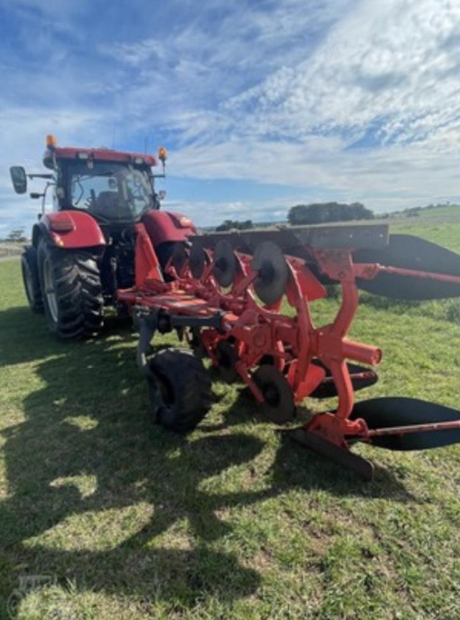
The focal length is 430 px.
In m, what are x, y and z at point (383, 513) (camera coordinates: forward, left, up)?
(2.25, -0.81, -1.07)

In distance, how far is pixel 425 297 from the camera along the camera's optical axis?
8.96 feet

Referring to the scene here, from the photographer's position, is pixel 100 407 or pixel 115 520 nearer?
pixel 115 520

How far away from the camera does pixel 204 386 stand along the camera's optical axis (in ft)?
9.74

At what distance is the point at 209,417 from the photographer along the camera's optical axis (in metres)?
3.43

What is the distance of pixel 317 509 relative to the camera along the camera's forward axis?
2.31 m

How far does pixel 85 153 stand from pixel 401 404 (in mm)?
5380

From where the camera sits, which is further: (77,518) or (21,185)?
(21,185)

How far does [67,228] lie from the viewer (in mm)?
5295

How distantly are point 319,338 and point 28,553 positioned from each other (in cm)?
191

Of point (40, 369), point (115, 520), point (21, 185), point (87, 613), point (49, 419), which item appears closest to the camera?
point (87, 613)

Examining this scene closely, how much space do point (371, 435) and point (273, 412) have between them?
0.66 metres

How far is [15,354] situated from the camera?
5520 millimetres

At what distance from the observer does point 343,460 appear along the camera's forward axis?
251cm

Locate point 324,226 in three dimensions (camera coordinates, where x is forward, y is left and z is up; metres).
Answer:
(2.53, -0.55, 0.49)

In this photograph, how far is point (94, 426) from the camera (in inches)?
134

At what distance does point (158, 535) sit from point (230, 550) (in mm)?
389

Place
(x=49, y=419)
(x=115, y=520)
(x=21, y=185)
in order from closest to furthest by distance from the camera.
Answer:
(x=115, y=520)
(x=49, y=419)
(x=21, y=185)

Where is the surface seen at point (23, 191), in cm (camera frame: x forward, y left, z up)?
(672, 318, 183)

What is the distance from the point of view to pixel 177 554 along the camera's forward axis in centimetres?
206

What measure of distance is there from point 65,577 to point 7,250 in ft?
132

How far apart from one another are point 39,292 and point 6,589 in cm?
625

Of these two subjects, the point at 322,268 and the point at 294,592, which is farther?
the point at 322,268
